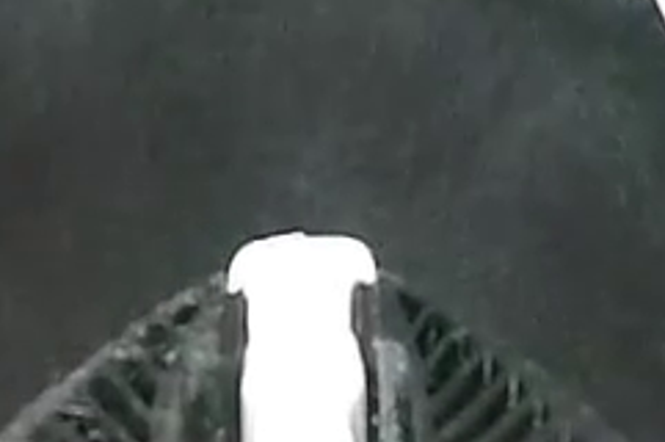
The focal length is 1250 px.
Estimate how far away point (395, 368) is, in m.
0.118
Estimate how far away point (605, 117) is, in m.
0.195
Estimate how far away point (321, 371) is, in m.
0.124
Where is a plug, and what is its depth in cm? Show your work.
Location: (299, 429)
Edge pixels: (241, 401), (368, 401)
Apparent size = 368 - 241 = 127 px
Actual size ≈ 1.2 cm
Distance from the camera = focal length · actual size / apparent size = 1250 · 1.2 / 127 = 11.8 cm
